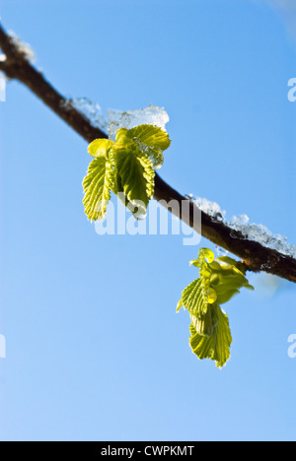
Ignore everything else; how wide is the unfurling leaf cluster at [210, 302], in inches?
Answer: 1.0 inches
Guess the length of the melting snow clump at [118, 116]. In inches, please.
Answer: 1.3 inches
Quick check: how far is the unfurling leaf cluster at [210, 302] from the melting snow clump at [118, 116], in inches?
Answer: 2.8 inches
